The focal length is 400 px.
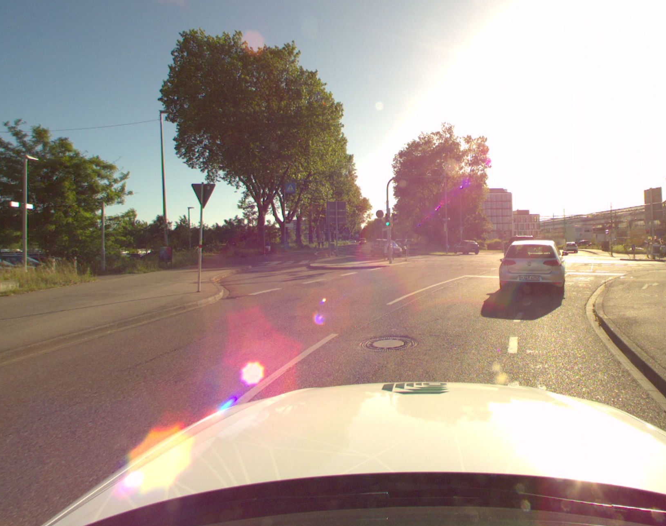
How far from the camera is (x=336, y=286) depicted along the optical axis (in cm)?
1300

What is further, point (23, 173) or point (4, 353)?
point (23, 173)

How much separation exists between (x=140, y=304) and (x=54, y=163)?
15022 millimetres

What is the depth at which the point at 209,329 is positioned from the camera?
755 cm

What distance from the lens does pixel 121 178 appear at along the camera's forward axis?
75.2 feet

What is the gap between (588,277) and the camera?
42.3ft

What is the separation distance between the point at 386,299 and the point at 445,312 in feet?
7.24

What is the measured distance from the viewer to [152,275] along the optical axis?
1875 centimetres

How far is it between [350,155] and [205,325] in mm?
74633

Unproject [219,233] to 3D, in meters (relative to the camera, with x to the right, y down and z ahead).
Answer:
(-15.62, -4.40, 61.45)

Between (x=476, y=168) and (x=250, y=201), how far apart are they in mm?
37062

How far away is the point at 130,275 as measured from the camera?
19089mm

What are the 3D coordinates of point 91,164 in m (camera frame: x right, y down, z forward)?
(-11.28, -4.79, 21.46)

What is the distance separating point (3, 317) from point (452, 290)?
970cm

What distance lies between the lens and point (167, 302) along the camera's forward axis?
34.9ft

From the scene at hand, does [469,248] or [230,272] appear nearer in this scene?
[230,272]

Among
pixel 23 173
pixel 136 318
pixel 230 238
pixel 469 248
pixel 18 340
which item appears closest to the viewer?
pixel 18 340

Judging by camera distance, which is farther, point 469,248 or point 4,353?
point 469,248

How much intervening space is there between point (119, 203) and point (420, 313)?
22.0 m

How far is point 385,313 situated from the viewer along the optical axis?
790 cm

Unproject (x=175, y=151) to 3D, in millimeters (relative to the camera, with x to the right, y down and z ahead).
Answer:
(-17281, -12733, 48773)

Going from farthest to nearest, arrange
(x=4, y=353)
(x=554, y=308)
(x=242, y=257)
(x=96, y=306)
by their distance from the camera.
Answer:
1. (x=242, y=257)
2. (x=96, y=306)
3. (x=554, y=308)
4. (x=4, y=353)

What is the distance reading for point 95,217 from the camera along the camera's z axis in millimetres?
20977
